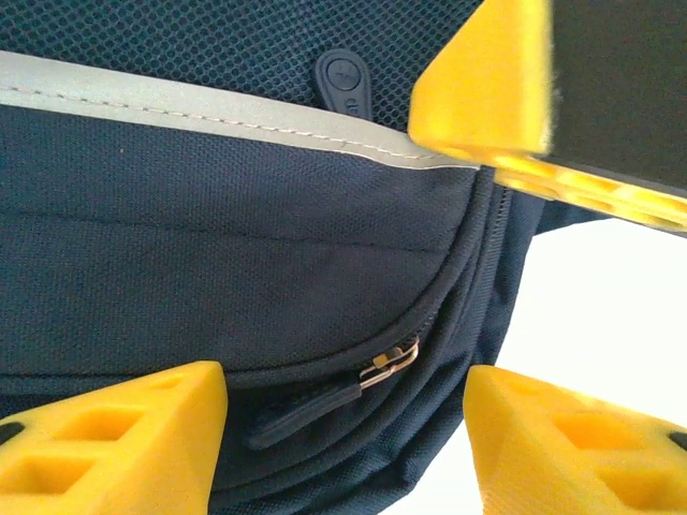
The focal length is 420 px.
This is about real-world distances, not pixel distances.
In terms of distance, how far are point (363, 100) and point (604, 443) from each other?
86mm

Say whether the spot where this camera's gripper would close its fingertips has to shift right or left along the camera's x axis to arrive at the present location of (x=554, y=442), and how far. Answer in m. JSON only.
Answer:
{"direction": "right", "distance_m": 0.031}

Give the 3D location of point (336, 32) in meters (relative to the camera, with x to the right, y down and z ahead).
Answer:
(-0.001, -0.055, 0.103)

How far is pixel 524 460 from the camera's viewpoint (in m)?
0.066

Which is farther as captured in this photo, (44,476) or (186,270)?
(186,270)

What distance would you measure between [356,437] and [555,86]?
100mm

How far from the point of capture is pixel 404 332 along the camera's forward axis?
117 millimetres

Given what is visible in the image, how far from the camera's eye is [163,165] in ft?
0.304

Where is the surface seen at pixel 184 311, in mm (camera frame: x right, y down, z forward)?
(-38, 13, 100)

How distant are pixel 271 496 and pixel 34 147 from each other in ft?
0.341

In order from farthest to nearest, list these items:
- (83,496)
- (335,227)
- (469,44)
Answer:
(335,227) → (469,44) → (83,496)

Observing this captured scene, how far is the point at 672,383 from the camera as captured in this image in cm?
24.8

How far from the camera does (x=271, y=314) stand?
0.351 feet

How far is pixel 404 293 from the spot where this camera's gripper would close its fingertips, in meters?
0.035

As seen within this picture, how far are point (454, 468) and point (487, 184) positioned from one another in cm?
15.0

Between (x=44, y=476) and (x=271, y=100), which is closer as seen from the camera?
(x=44, y=476)

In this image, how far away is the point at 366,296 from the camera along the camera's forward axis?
116mm

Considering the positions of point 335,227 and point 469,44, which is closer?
point 469,44

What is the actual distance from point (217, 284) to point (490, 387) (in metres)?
0.065

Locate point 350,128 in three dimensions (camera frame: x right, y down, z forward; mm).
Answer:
(2, -31, 101)

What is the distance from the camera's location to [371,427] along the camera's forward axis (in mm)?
120

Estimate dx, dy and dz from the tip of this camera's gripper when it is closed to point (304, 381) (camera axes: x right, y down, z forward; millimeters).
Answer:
(-11, 3, 15)

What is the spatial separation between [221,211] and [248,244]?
0.034 ft

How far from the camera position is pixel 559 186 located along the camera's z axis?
7.6cm

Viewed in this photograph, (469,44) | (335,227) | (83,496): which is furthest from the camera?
(335,227)

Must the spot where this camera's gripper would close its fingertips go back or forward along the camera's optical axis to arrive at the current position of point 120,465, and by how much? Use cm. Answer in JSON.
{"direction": "back", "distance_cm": 4.0}

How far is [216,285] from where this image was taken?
0.102m
